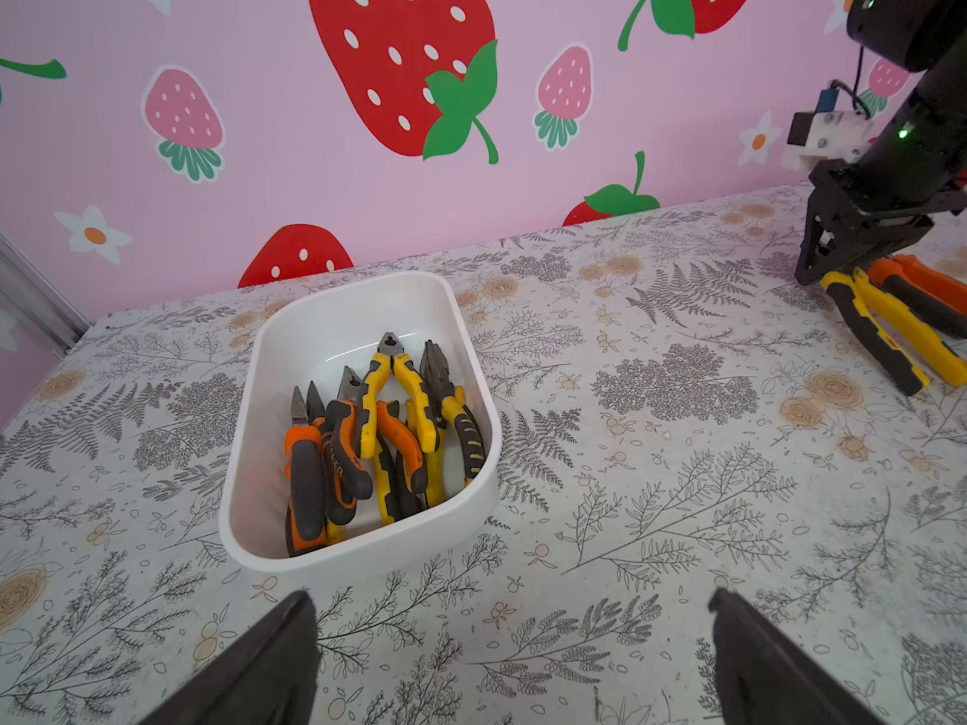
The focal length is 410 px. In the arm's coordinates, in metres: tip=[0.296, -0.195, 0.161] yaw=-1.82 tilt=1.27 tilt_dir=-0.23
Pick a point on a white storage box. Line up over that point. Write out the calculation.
White storage box: at (327, 330)
Spot straight below the gripper: (550, 720)
Error right in the picture ≈ -0.186 m
Error up in the picture ≈ 0.258 m
Picture right, in the arm's axes = (cos(yaw), sin(yaw)) = (cos(-1.82), sin(-1.82)) = (-0.247, -0.969)
Picture up, in the arm's axes = (-sin(yaw), cos(yaw)) = (0.969, -0.247)
Move = error right × picture right + error up × picture up = -0.186 × (-0.247, -0.969) + 0.258 × (0.969, -0.247) = (0.296, 0.117) m
New position = tip + move = (0.296, -0.195) + (0.296, 0.117) = (0.592, -0.078) m
Distance to move = √(0.296² + 0.117²) = 0.318 m
Lined up before the move (within 0.02 m)? 0.318 ≥ 0.02, so no
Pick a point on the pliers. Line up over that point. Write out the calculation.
Pliers: at (391, 360)
Spot straight below the gripper: (550, 720)
Error right in the picture ≈ -0.123 m
Error up in the picture ≈ 0.224 m
Picture right, in the arm's axes = (cos(yaw), sin(yaw)) = (cos(-1.82), sin(-1.82)) = (-0.247, -0.969)
Picture up, in the arm's axes = (-sin(yaw), cos(yaw)) = (0.969, -0.247)
Move = error right × picture right + error up × picture up = -0.123 × (-0.247, -0.969) + 0.224 × (0.969, -0.247) = (0.247, 0.064) m
New position = tip + move = (0.296, -0.195) + (0.247, 0.064) = (0.543, -0.131) m
Distance to move = √(0.247² + 0.064²) = 0.255 m
Lined up before the move (within 0.02 m)? 0.255 ≥ 0.02, so no
